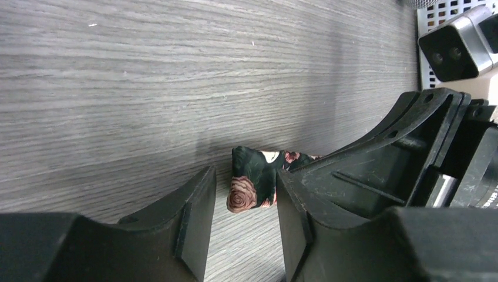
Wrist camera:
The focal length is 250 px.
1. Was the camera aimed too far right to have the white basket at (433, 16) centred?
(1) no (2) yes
(1) no
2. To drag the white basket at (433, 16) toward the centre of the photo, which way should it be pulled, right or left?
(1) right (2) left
(2) left
